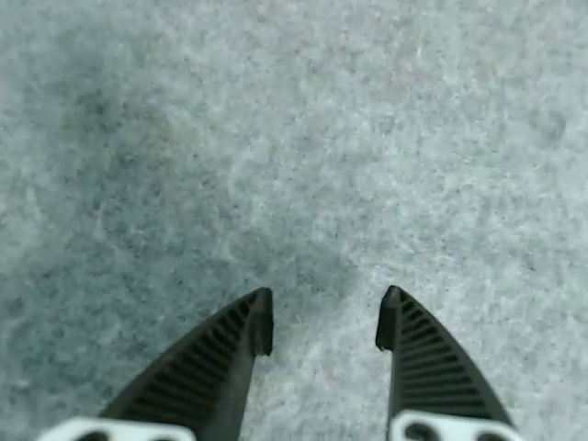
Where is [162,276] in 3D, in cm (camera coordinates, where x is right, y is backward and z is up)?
(-4.8, -14.0, -1.9)

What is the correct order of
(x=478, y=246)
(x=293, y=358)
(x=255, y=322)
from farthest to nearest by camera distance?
(x=478, y=246), (x=293, y=358), (x=255, y=322)

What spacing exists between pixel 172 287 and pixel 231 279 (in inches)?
0.77

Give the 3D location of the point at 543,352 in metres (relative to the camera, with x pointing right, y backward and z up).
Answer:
(0.087, -0.150, -0.047)

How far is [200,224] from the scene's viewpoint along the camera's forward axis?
0.148m

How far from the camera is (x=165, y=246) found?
0.144 metres

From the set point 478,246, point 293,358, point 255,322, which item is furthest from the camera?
point 478,246

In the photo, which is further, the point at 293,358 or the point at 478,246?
the point at 478,246

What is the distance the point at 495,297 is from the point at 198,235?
0.363 ft

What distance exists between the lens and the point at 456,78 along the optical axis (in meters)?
0.180

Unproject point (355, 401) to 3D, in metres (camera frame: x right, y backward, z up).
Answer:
(0.017, -0.138, -0.060)

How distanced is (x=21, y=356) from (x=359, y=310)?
0.109m

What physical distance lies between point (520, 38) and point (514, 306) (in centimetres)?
12.4

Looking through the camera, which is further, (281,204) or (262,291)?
(281,204)

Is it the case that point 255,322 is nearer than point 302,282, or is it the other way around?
point 255,322

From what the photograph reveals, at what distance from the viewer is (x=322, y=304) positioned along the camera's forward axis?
0.474 ft

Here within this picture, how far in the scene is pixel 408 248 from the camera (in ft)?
0.508

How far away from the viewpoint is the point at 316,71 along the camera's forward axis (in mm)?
173

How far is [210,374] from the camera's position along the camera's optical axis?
92 millimetres

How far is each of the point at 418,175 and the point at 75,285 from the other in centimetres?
13.0

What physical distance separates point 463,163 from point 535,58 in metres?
0.068

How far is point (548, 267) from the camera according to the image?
160mm

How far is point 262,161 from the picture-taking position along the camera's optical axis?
0.520 feet
